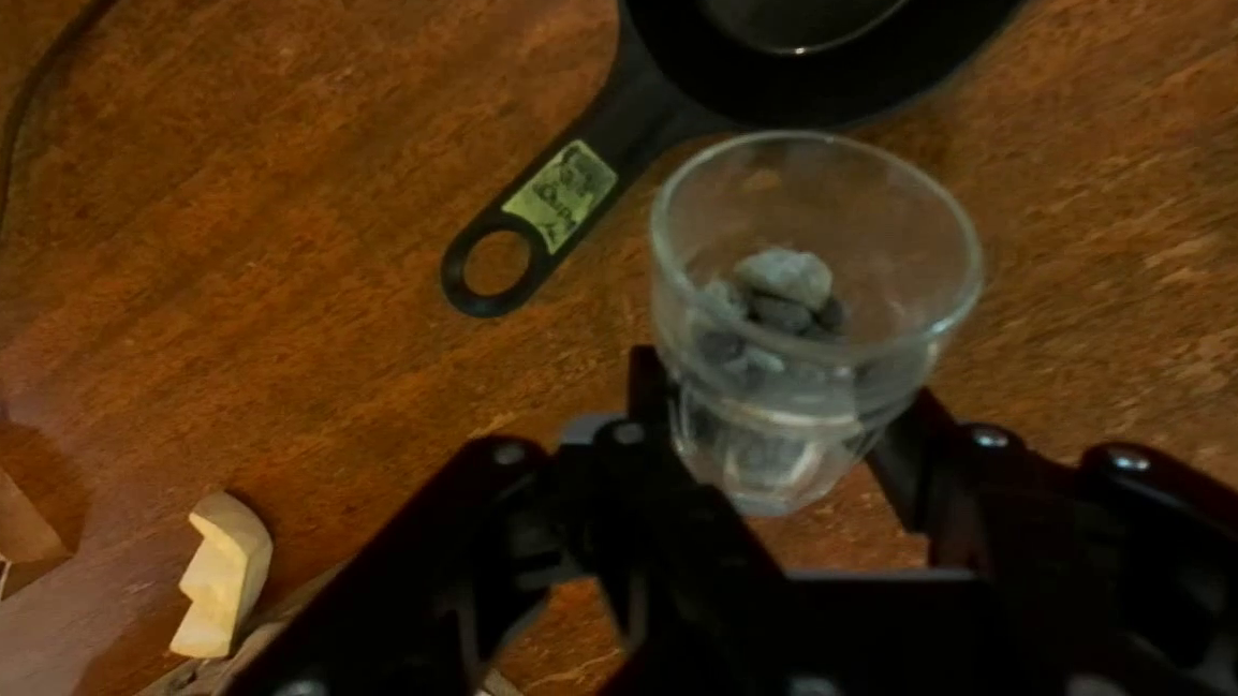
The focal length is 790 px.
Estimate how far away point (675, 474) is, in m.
0.113
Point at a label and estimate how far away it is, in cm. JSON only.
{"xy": [560, 195], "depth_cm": 18.4}
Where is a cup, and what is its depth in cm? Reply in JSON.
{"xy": [794, 201], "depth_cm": 14.9}
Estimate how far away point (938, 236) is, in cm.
13.4
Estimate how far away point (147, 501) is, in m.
0.302
